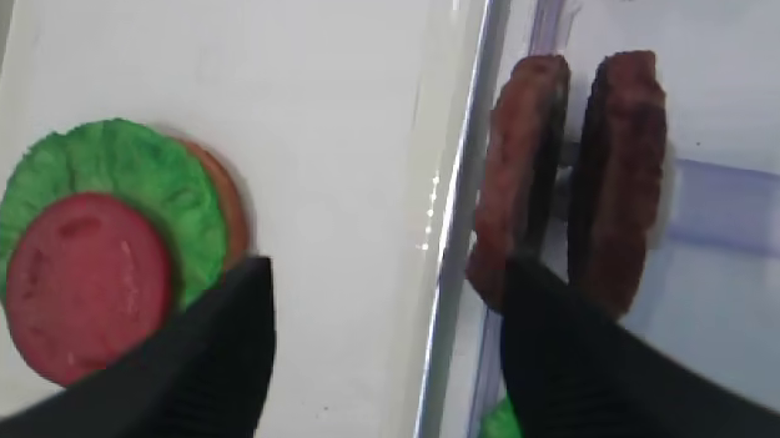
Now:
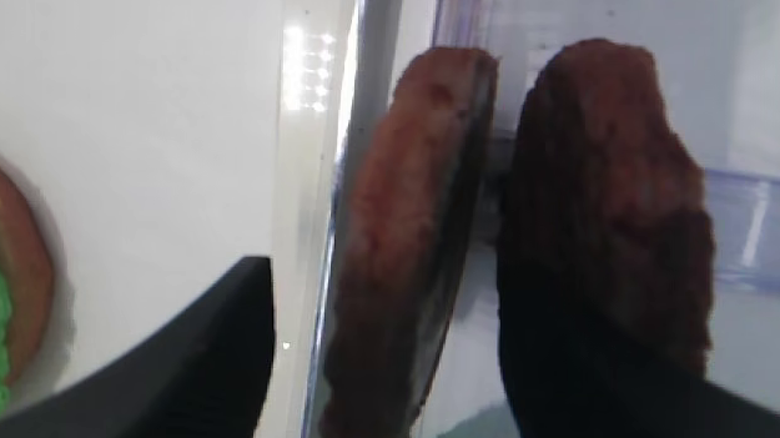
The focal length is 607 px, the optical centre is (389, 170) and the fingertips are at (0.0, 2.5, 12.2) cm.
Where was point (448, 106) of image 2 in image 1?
[545, 74]
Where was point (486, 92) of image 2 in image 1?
[562, 92]
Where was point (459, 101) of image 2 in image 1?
[551, 73]
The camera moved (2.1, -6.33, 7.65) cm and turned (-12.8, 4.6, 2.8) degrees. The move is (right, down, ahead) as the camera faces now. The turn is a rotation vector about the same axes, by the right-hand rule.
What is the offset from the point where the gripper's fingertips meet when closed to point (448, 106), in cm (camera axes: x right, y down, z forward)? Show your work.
Same point in image 1: (545, 74)
Lens distortion: small
Corrected for the turn = (545, 74) rotated by (12.8, -4.6, -2.8) degrees = (494, -76)
Disparity in y = -76 − 106 = -182 px
Pixels from centre = -76 − 170 = -246 px
Depth = (focal length × move down − pixels from centre × move ahead) ÷ disparity = (607 × (-6.33) − (-246) × 7.65) ÷ (-182) = (-3842.31 − (-1881.9)) ÷ (-182) = -1960.41 ÷ (-182) = 10.8 cm
Right of the camera = (x − centre x) × depth ÷ focal length = (448 − 389) × 10.8 ÷ 607 = 1.0 cm
Down from the camera = (y − centre y) × depth ÷ focal length = (106 − 170) × 10.8 ÷ 607 = -1.1 cm
Offset = (right, down, depth) − fingertips = (1.0, -1.1, 10.8) − (0.0, 2.5, 12.2) = (1.0, -3.6, -1.4) cm
Between the fingers? no
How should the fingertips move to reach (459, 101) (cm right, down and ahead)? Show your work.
Same point in image 1: (551, 73)
Lens distortion: small
Corrected for the turn = (551, 73) rotated by (12.8, -4.6, -2.8) degrees = (500, -78)
Disparity in y = -78 − 101 = -179 px
Pixels from centre = -78 − 170 = -248 px
Depth = (focal length × move down − pixels from centre × move ahead) ÷ disparity = (607 × (-6.33) − (-248) × 7.65) ÷ (-179) = (-3842.31 − (-1897.2)) ÷ (-179) = -1945.11 ÷ (-179) = 10.9 cm
Right of the camera = (x − centre x) × depth ÷ focal length = (459 − 389) × 10.9 ÷ 607 = 1.3 cm
Down from the camera = (y − centre y) × depth ÷ focal length = (101 − 170) × 10.9 ÷ 607 = -1.2 cm
Offset = (right, down, depth) − fingertips = (1.3, -1.2, 10.9) − (0.0, 2.5, 12.2) = (1.3, -3.7, -1.3) cm
Between the fingers? no
